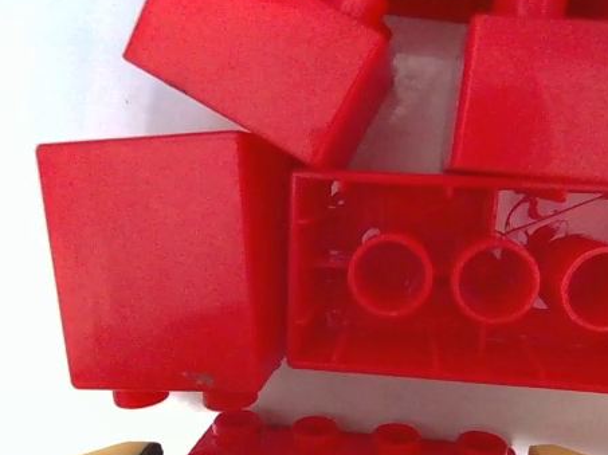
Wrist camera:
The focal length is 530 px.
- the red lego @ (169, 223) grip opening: 0.035m
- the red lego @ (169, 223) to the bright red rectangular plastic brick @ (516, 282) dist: 0.052m
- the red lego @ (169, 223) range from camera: 0.076m
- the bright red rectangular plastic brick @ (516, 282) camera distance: 0.080m
